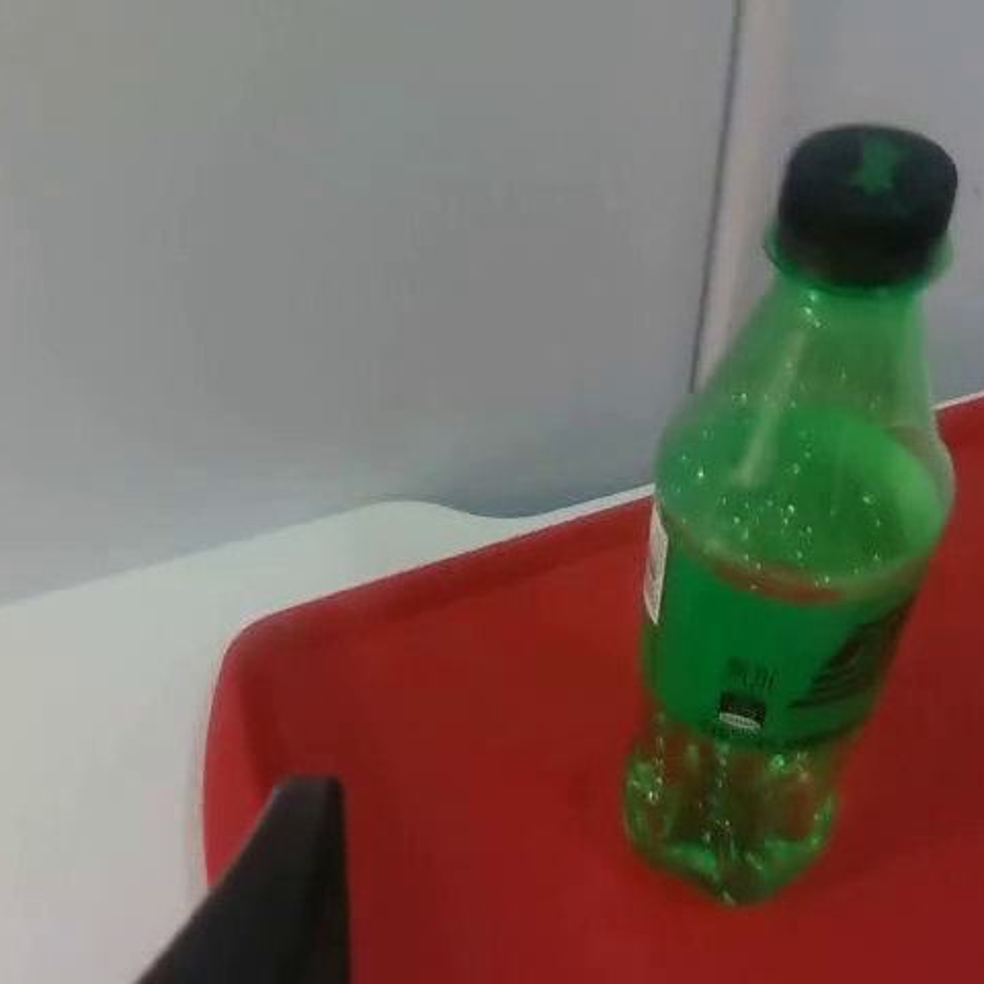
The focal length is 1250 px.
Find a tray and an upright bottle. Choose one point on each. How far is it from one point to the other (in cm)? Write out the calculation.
Tray: pixel (413, 718), depth ≈ 42.6 cm
Upright bottle: pixel (782, 556), depth ≈ 25.9 cm
Gap across the image ≈ 9.3 cm
Depth gap = 42.6 - 25.9 = 16.7 cm
Distance = √(gap across the image² + depth gap²) = √(9.3² + 16.7²) = 19.1 cm
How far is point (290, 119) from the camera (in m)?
0.375
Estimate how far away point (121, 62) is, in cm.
34.6
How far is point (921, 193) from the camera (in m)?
0.212
